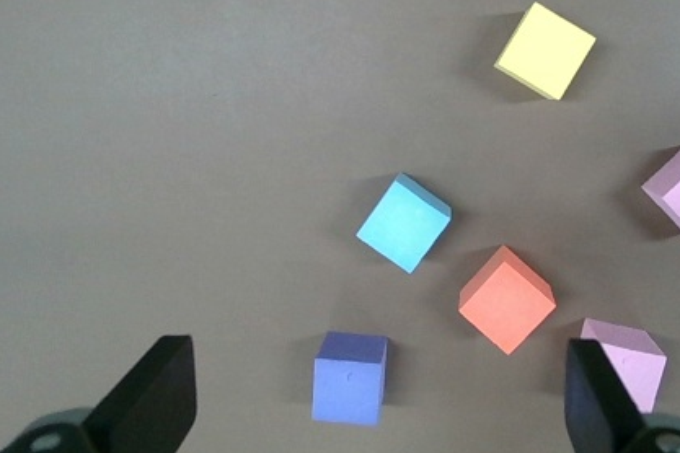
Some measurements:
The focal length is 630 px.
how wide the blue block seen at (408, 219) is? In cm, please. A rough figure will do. Close to 6cm.
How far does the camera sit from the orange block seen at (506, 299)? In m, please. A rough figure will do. Its depth is about 0.55m.
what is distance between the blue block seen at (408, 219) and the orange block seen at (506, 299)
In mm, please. Best guess: 110mm.
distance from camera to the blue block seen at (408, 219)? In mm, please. It's 552mm away.
